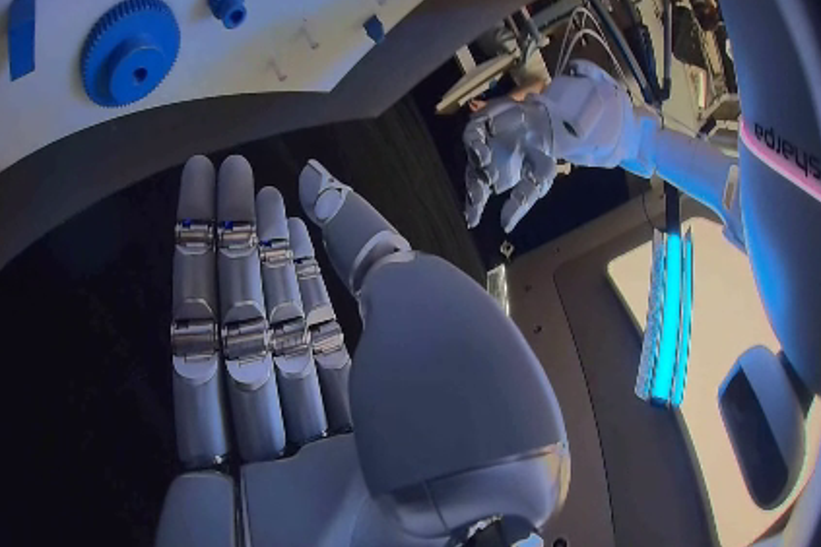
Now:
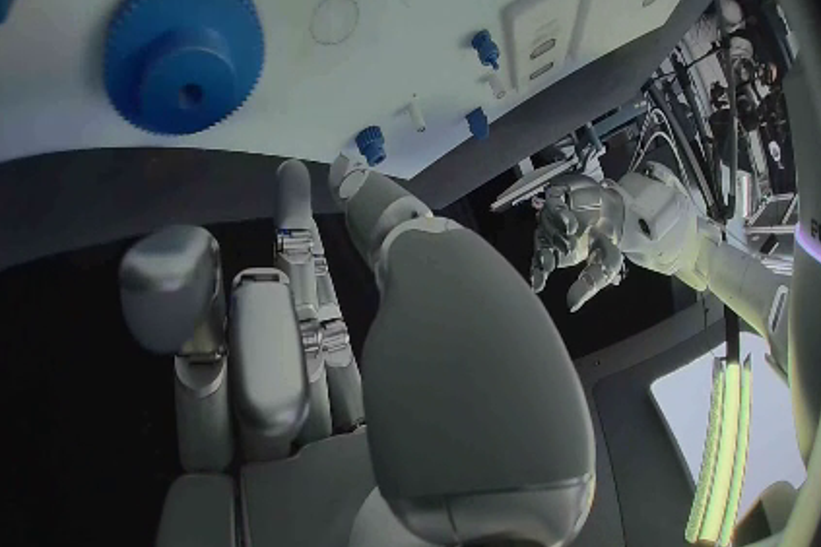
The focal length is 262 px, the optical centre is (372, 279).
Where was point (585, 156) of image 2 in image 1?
[525, 48]
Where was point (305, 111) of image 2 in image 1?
[218, 60]
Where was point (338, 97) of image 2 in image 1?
[241, 42]
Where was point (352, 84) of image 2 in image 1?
[248, 30]
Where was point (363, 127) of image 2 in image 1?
[267, 58]
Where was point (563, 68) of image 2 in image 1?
out of view
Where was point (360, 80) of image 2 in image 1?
[254, 25]
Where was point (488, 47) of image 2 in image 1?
out of view
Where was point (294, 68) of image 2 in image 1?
[202, 35]
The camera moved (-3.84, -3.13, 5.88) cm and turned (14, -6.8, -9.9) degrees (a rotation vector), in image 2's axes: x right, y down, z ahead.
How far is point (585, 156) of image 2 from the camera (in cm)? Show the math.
In image 1: (525, 48)
Lens distortion: too large to triangulate
Depth: about 106.9 cm
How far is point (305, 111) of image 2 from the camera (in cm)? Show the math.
In image 1: (218, 60)
Lens distortion: too large to triangulate
Depth: about 14.3 cm
